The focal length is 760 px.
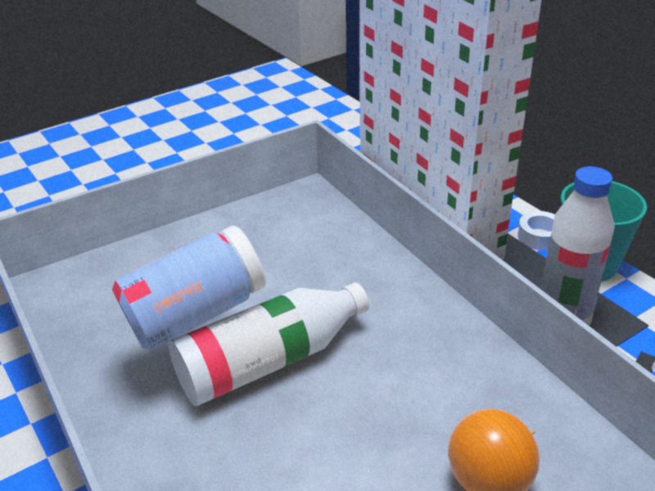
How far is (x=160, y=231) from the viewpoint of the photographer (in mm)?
879

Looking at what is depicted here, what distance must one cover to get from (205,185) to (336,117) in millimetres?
284

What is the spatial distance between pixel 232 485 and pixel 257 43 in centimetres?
259.0

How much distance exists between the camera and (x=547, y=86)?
2620 millimetres

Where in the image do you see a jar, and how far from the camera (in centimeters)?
(189, 286), 63.1 centimeters

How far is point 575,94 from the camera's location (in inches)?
100.97

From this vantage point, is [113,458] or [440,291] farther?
[440,291]

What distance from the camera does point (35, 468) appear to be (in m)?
0.62

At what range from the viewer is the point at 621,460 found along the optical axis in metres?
0.61

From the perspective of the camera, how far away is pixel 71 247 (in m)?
0.84

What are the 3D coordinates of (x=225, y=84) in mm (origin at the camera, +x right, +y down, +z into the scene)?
(-160, -253, 1197)

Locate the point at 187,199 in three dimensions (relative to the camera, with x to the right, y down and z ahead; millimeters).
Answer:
(-163, -54, 887)

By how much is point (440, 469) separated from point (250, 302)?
26.6 cm

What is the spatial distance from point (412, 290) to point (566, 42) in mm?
2435

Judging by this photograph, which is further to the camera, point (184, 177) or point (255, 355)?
point (184, 177)

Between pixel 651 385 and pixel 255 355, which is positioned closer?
pixel 651 385

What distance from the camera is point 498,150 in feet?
2.30

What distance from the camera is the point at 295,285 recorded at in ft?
2.61
